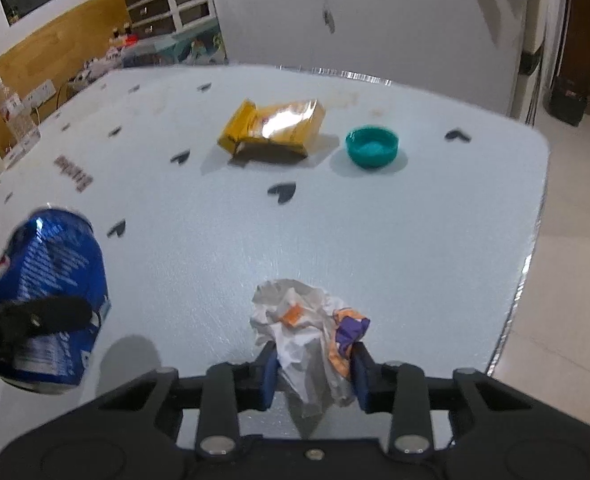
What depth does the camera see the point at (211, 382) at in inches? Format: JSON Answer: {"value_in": 3.2}
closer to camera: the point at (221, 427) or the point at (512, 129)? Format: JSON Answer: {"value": "point at (221, 427)"}
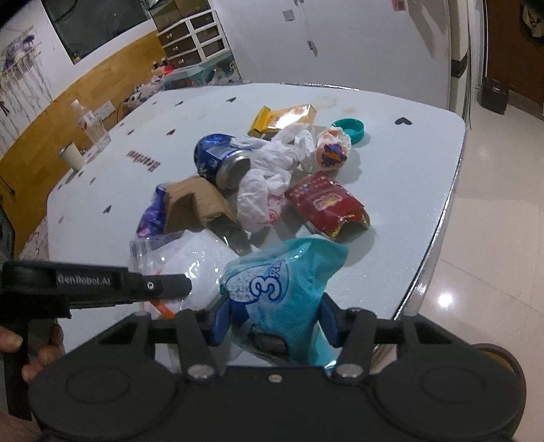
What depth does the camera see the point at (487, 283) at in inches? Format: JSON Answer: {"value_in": 31.4}
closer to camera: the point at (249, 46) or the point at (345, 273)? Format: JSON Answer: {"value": "point at (345, 273)"}
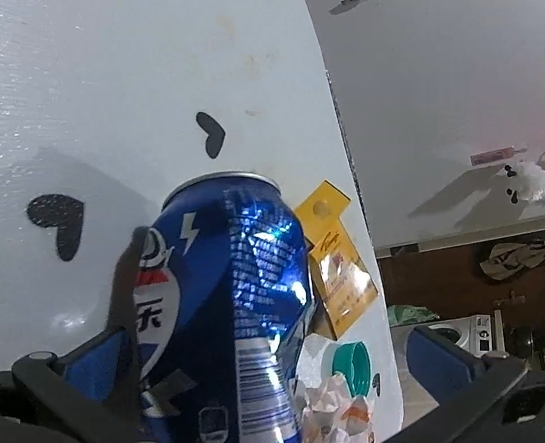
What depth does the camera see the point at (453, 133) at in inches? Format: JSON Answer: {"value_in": 34.7}
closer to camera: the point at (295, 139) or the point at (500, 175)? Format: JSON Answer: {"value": "point at (295, 139)"}
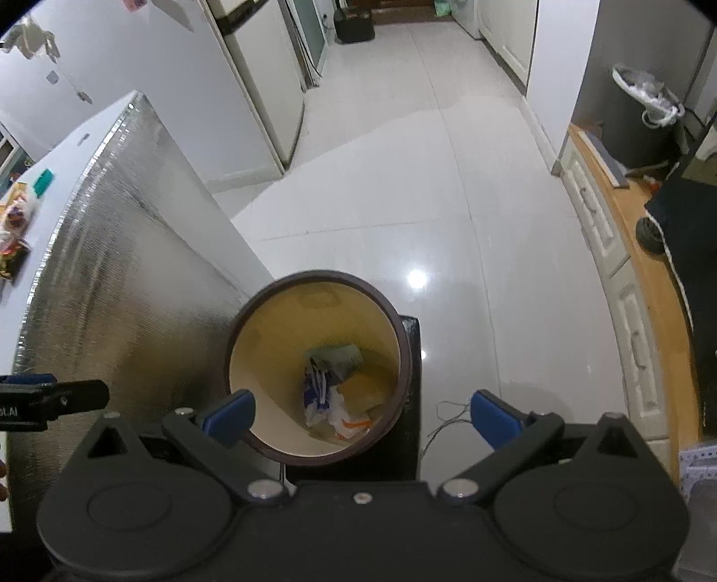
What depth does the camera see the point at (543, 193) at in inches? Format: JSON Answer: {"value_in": 41.2}
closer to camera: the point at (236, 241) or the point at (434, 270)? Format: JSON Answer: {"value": "point at (236, 241)"}
